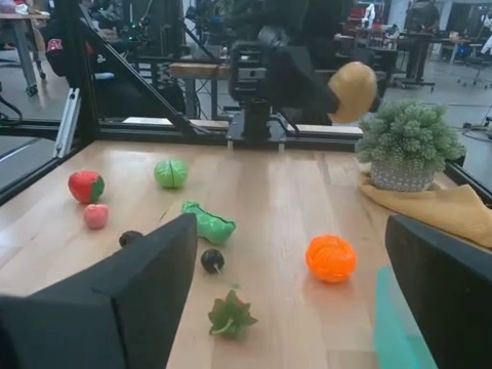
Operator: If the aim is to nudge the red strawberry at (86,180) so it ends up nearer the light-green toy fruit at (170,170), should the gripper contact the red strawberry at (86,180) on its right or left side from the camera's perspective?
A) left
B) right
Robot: A
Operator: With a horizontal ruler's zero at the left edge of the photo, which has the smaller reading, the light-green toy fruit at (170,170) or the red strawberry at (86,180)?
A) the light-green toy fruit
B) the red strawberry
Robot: B
